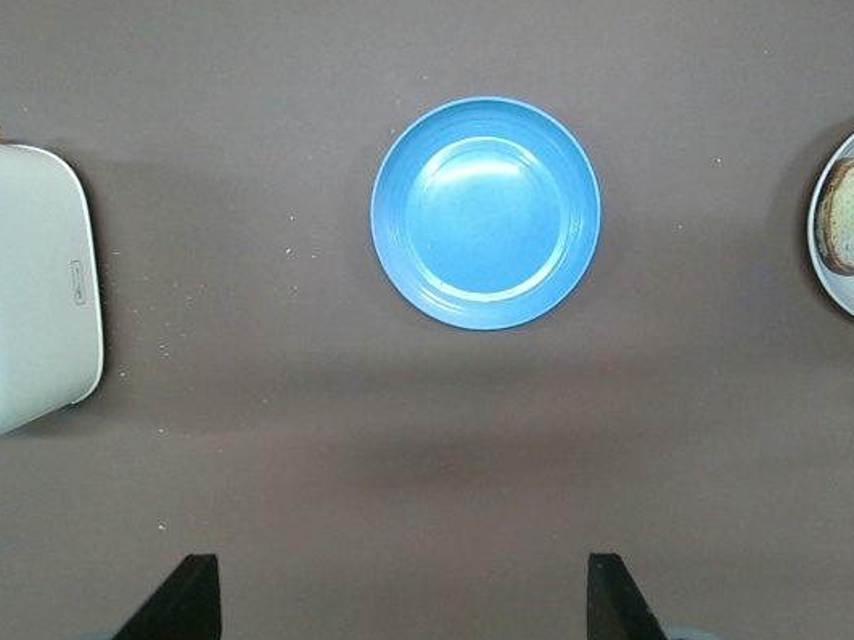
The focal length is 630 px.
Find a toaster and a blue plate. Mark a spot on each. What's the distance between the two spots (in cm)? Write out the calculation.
Toaster: at (13, 343), depth ≈ 45.1 cm
Blue plate: at (484, 211), depth ≈ 55.7 cm
Gap across the image ≈ 36.9 cm
Depth gap = 55.7 − 45.1 = 10.6 cm
Distance = √(gap across the image² + depth gap²) = √(36.9² + 10.6²) = 38.4 cm
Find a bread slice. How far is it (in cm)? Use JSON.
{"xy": [853, 243], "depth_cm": 54.9}
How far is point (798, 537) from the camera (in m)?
0.620
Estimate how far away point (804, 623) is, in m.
0.637
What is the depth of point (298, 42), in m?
0.538
